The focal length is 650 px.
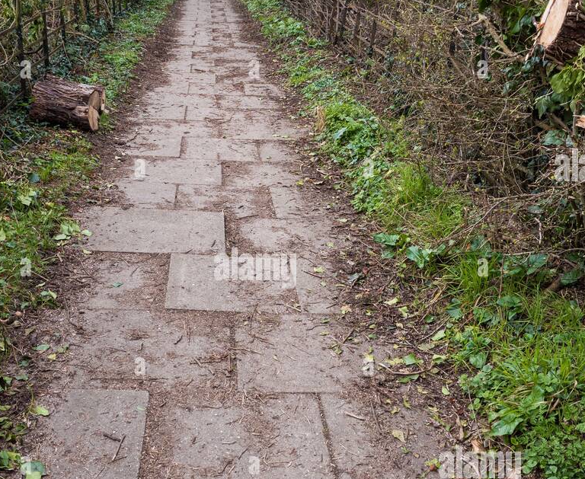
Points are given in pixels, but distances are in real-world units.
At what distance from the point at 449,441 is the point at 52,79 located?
237 inches

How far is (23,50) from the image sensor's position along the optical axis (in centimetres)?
719

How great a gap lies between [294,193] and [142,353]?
2847mm

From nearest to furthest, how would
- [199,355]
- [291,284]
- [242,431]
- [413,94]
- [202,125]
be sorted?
[242,431] → [199,355] → [291,284] → [413,94] → [202,125]

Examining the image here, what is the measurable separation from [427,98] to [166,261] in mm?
2461

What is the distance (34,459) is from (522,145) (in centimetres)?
349

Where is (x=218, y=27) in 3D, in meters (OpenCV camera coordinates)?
(-1.77, -4.99, 15.97)

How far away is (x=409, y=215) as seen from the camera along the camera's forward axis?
5151 mm

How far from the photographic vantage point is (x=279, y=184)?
6.41 m

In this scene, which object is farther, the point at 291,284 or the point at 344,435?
the point at 291,284

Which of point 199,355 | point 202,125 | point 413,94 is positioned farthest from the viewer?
point 202,125

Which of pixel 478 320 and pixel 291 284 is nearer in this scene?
pixel 478 320

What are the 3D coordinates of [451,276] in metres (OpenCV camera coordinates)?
(1.02, 0.25, 4.28)

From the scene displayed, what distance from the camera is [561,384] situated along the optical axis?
3.18 metres

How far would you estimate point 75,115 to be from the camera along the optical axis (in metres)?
7.01

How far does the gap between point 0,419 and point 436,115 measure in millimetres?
3894

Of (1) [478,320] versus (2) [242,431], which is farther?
(1) [478,320]

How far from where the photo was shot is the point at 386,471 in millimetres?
3039

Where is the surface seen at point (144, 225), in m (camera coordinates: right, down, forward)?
(-1.22, -0.11, 5.33)

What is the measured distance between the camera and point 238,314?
4.23m

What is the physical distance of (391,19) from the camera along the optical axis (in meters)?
7.38

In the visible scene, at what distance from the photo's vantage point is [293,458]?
3.06 metres

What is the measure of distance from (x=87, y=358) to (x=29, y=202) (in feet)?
6.60
